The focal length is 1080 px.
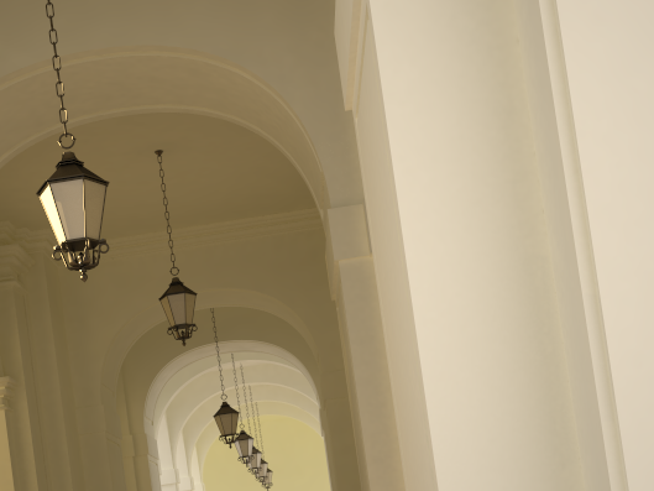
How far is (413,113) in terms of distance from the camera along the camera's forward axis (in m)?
4.54

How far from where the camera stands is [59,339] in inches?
665

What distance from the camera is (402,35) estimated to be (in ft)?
15.2

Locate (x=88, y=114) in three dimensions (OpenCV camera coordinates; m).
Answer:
(-2.27, -1.22, 10.72)

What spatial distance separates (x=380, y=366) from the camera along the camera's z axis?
8804 millimetres

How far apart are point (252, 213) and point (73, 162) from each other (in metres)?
10.1

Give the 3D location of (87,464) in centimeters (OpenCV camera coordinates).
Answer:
(-383, 342, 1691)

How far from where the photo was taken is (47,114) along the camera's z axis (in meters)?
10.4

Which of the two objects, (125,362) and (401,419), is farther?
(125,362)

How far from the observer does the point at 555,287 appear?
14.3 feet

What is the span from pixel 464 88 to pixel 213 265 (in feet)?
44.2

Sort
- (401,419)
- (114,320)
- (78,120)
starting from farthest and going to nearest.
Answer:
(114,320) > (78,120) > (401,419)

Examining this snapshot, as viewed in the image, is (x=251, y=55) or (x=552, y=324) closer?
(x=552, y=324)

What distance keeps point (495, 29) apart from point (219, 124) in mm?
9601

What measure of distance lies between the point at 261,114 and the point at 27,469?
749 centimetres

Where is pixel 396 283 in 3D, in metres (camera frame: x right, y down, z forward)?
(0.30, 0.17, 4.84)

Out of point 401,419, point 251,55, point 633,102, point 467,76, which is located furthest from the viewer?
point 251,55

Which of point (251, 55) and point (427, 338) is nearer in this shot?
point (427, 338)

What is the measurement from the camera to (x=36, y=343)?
16415 mm

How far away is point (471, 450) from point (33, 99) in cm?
694

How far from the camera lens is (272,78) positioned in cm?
943

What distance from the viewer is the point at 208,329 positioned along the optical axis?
869 inches

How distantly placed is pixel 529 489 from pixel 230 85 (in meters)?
6.47
